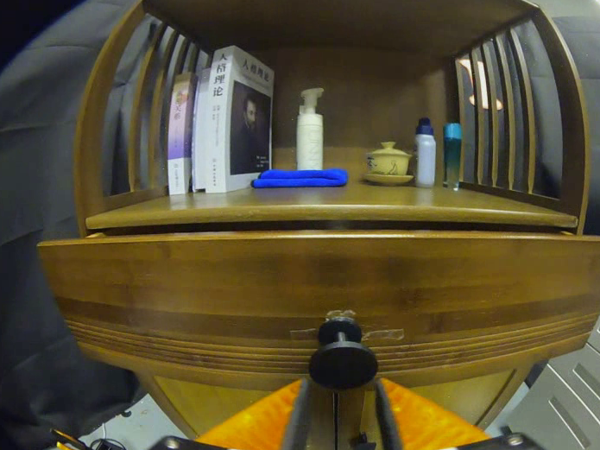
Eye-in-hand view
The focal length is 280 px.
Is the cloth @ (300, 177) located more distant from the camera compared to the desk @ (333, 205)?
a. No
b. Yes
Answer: b
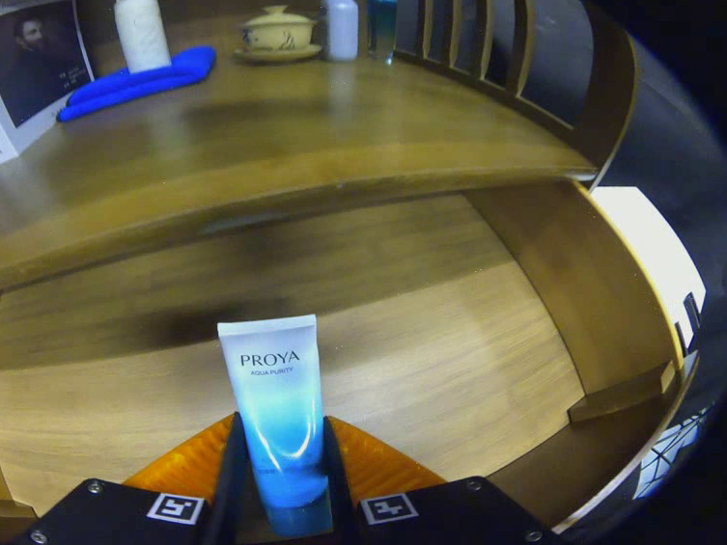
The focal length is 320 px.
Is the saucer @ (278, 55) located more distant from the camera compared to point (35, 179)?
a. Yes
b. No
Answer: a
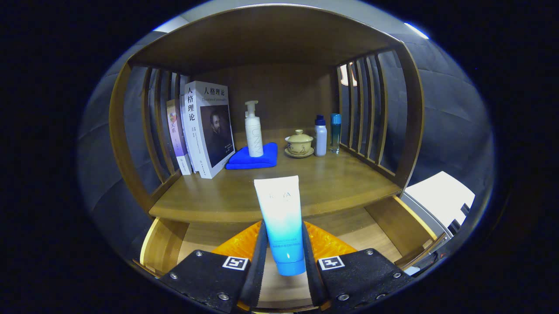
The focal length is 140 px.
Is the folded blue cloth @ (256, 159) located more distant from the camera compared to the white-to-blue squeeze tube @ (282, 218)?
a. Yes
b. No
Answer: a
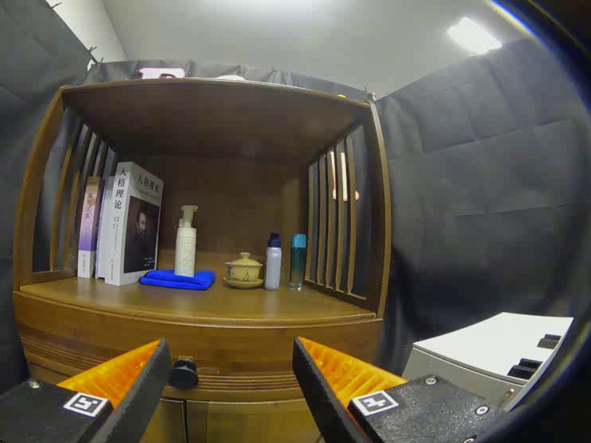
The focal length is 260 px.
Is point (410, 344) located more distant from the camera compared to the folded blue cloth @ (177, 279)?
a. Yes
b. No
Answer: a
